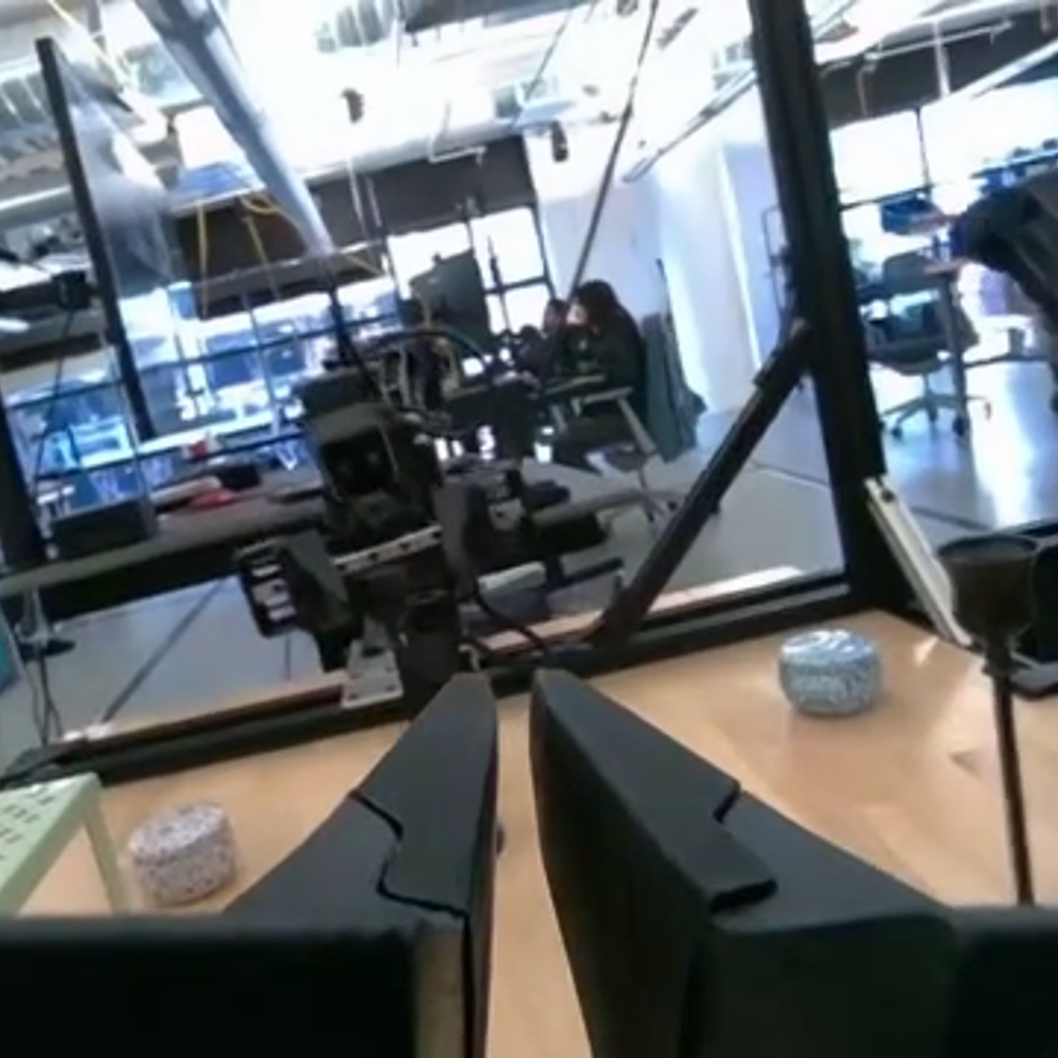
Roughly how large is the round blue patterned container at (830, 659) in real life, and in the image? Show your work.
Actual span ≈ 5.5 cm
Edges: (830, 630), (830, 715)
Apparent span = 715 - 630 = 85 px
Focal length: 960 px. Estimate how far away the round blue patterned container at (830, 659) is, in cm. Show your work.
Distance = focal length * actual span / apparent span = 960 * 5.5 / 85 = 62.1 cm
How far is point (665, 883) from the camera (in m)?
0.064
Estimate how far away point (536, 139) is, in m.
4.637
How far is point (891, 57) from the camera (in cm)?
433.4
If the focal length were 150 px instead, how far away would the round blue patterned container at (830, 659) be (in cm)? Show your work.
Distance = focal length * actual span / apparent span = 150 * 5.5 / 85 = 9.7 cm
